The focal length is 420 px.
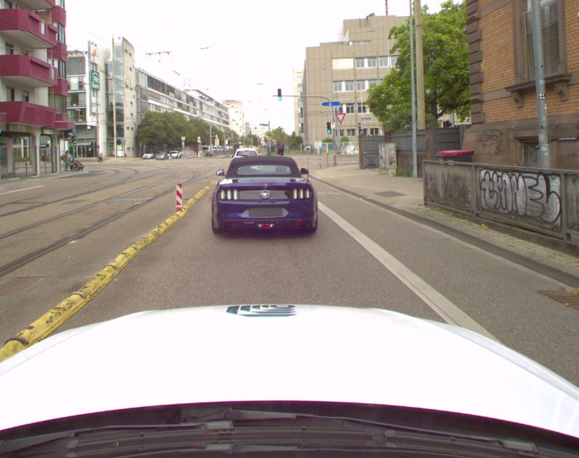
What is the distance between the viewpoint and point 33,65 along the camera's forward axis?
23.4 m

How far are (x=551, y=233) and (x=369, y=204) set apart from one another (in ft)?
18.8

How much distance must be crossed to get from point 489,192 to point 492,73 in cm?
575

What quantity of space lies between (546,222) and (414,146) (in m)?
10.5

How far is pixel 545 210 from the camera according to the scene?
6.11 meters

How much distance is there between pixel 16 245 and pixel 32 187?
14.5 meters

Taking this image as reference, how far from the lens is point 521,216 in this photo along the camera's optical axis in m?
6.59

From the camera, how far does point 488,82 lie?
1156 cm

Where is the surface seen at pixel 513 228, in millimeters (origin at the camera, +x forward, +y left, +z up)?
(6796, -3373, 76)

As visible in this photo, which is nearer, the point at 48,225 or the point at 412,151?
the point at 48,225

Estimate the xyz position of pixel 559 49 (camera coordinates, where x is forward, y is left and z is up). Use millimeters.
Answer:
(8967, -5800, 3837)

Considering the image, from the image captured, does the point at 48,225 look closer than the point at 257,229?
No

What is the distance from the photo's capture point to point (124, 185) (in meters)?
18.4

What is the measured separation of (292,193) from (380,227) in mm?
2349

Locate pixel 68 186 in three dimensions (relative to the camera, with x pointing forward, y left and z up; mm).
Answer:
(18984, 10502, 1993)

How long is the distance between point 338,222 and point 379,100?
747 inches

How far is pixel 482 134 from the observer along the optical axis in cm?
1185

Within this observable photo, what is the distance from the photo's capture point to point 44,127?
2781 centimetres

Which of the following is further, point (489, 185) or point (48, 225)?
point (48, 225)

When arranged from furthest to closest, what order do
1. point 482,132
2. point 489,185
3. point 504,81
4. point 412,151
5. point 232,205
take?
point 412,151 > point 482,132 > point 504,81 > point 489,185 > point 232,205

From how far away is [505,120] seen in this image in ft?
36.4

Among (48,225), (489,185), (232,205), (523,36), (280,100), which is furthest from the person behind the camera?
(280,100)

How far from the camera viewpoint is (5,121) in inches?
899
